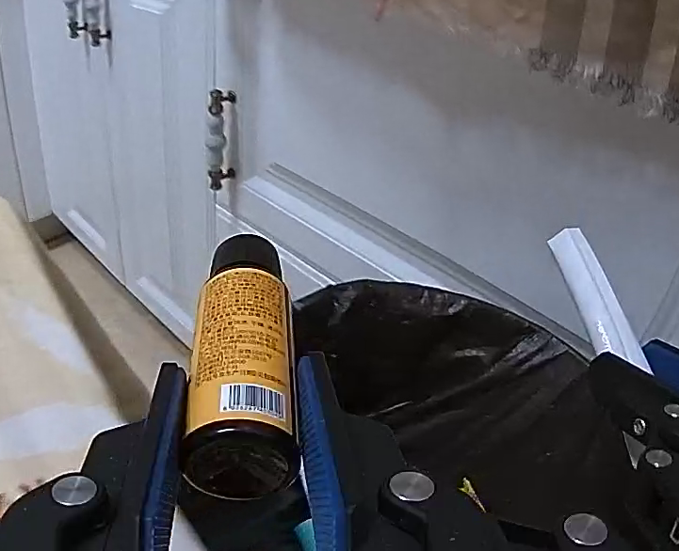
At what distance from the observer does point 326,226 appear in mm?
571

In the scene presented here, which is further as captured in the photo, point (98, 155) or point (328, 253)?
point (98, 155)

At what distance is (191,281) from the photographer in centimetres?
81.3

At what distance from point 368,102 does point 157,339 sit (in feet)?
2.182

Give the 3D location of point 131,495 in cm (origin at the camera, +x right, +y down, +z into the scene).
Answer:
(-3.0, 3.4, 8.0)

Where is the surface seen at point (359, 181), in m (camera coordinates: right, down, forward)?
(0.019, -0.084, 0.515)

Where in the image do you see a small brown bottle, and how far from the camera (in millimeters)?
[241, 349], 116 millimeters

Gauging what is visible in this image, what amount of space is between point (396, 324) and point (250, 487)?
280mm

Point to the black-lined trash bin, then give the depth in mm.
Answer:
(431, 358), 394 mm

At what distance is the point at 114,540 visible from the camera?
0.233 feet

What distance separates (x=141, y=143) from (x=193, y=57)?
0.199 meters

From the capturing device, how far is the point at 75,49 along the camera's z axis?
771 millimetres

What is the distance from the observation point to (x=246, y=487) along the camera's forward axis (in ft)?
0.355

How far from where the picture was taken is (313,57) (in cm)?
48.5

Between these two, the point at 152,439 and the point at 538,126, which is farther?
the point at 538,126

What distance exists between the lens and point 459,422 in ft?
1.228

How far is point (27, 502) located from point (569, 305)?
1.354 ft

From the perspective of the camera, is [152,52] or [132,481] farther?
[152,52]

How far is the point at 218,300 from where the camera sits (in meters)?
0.129
